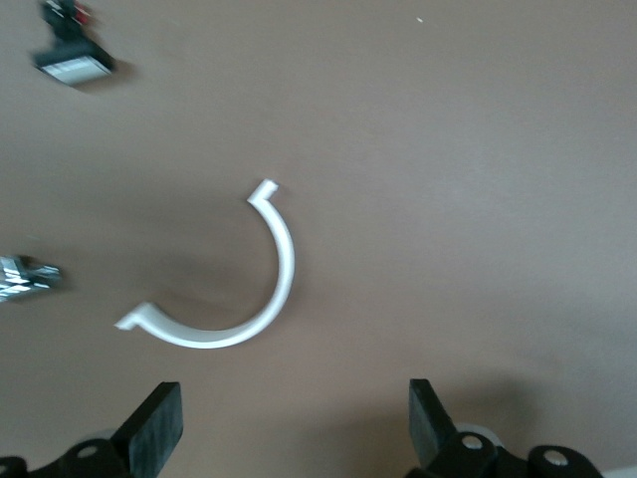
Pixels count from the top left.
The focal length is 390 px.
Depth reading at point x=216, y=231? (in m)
0.363 m
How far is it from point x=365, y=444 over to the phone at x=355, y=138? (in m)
Not in view
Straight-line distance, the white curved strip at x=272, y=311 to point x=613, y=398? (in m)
0.373 m
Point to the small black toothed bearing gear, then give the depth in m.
No small black toothed bearing gear in view
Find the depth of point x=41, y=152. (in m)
0.345 m
